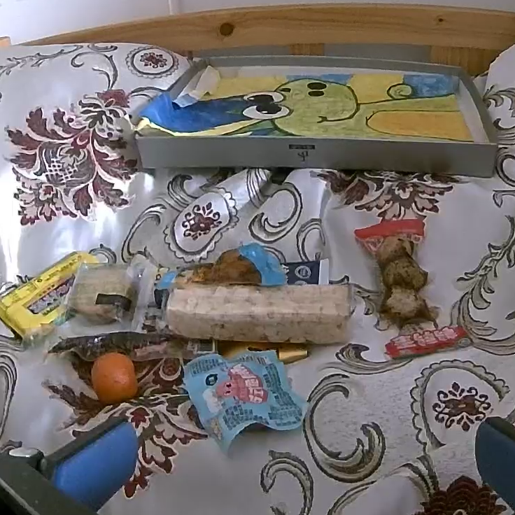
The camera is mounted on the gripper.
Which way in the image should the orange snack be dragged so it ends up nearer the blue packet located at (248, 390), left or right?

right

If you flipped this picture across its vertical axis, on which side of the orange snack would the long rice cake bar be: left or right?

left

